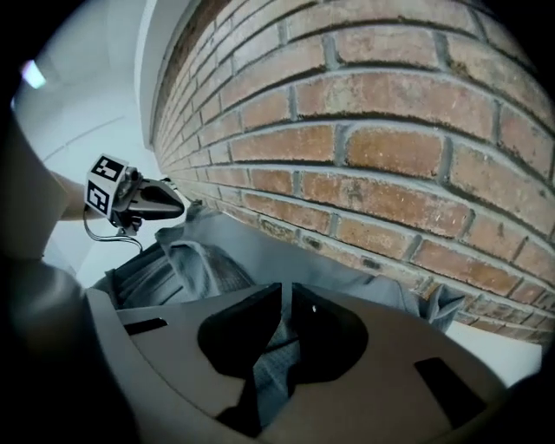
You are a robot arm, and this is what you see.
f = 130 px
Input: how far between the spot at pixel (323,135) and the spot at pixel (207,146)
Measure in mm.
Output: I get 346 mm.
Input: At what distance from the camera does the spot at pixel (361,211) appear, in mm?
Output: Roughly 162 mm.
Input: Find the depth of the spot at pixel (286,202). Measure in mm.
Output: Maybe 241 mm.
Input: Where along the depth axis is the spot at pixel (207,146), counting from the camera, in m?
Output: 0.323 m, roughly.
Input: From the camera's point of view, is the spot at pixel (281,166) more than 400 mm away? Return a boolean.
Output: False
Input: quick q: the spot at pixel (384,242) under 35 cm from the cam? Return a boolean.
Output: True
